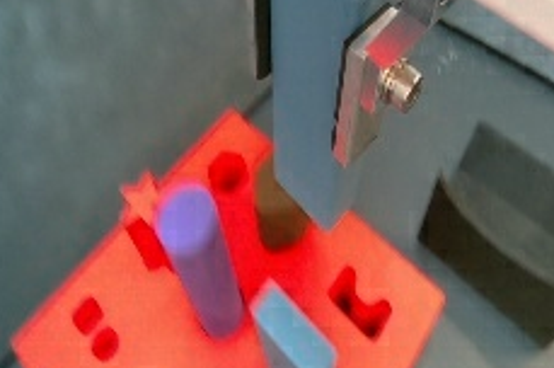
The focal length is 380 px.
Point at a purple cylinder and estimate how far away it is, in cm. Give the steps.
Pixel: (197, 250)
Edge pixels: (178, 272), (226, 250)
Size in pixels = √((226 − 178)² + (272 − 250)²) = 53 px
True size ≈ 2.8 cm
Distance = focal length × true size / size in pixels = 380 × 2.8 / 53 = 20.1 cm
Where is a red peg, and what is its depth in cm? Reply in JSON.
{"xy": [141, 197], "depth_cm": 27.1}
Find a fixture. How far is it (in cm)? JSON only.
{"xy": [504, 226], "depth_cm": 34.8}
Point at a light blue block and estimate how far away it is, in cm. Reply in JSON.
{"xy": [293, 359], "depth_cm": 16.6}
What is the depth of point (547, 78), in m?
0.426
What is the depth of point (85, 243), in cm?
35.1
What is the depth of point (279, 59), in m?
0.153
